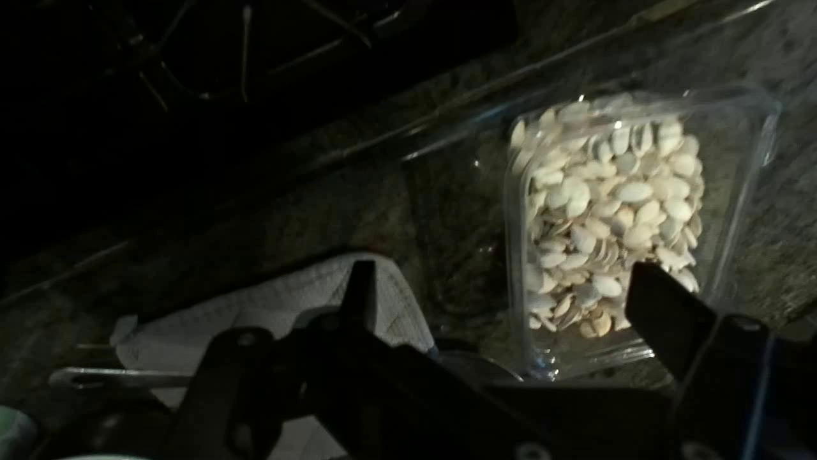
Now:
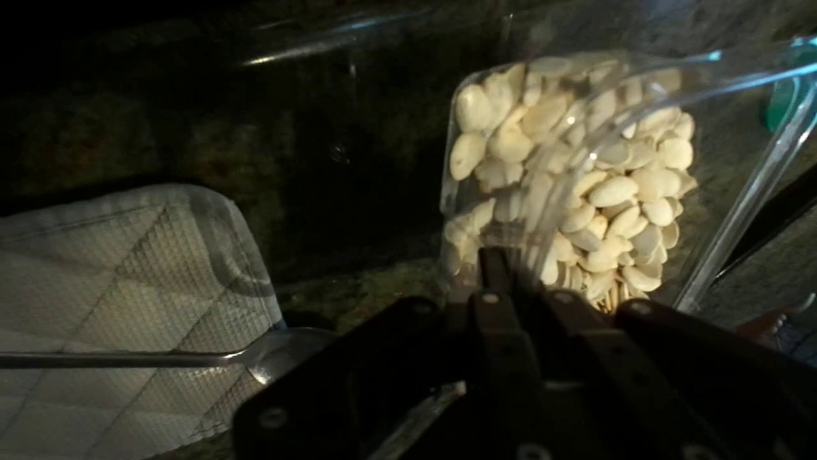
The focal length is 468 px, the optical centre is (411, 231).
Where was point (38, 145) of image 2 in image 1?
[272, 239]
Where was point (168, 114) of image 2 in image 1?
[346, 207]
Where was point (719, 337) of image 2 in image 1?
on the gripper
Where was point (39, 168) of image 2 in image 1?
[273, 253]
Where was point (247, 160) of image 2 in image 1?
[399, 229]
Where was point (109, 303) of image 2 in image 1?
hidden
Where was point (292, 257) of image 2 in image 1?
[437, 295]
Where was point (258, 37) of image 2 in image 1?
[401, 146]
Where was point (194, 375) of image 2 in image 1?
hidden
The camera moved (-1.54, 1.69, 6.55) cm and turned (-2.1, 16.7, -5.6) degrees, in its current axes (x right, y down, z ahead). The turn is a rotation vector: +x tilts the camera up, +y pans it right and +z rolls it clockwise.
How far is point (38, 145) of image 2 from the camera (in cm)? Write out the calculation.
Match in image 1: (272, 239)
Lens distortion: small
Corrected for the turn = (272, 239) rotated by (2.1, -16.7, 5.6) degrees = (105, 199)
Parallax in x = 105 − 38 = 67 px
Pixels from centre = 105 − 411 = -306 px
Depth = (focal length × move right − pixels from centre × move ahead) ÷ parallax = (468 × (-1.54) − (-306) × 6.55) ÷ 67 = (-720.72 − (-2004.3)) ÷ 67 = 1283.58 ÷ 67 = 19.2 cm
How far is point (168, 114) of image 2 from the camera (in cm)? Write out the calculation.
Match in image 1: (346, 207)
Lens distortion: small
Corrected for the turn = (346, 207) rotated by (2.1, -16.7, 5.6) degrees = (200, 173)
Parallax in y = 173 − 114 = 59 px
Pixels from centre = 173 − 231 = -58 px
Depth = (focal length × move down − pixels from centre × move ahead) ÷ parallax = (468 × 1.69 − (-58) × 6.55) ÷ 59 = (790.92 − (-379.9)) ÷ 59 = 1170.82 ÷ 59 = 19.8 cm
